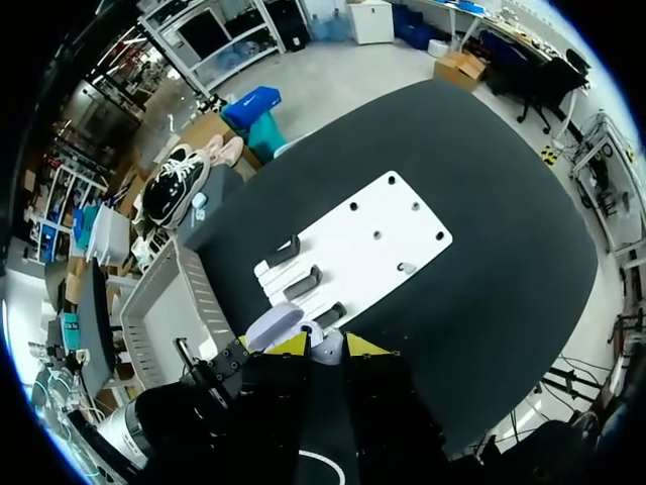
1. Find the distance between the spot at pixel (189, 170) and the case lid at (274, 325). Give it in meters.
Around 0.678 meters, point to point.
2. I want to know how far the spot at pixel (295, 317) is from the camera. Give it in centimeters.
That's 13.8 centimeters.
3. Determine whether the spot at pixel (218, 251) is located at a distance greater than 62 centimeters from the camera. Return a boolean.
false
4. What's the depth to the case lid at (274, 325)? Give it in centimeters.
I'd estimate 13.1 centimeters.
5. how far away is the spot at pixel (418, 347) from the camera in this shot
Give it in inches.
11.0 inches, roughly.
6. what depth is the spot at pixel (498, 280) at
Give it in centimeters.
The spot at pixel (498, 280) sits about 26.9 centimeters away.
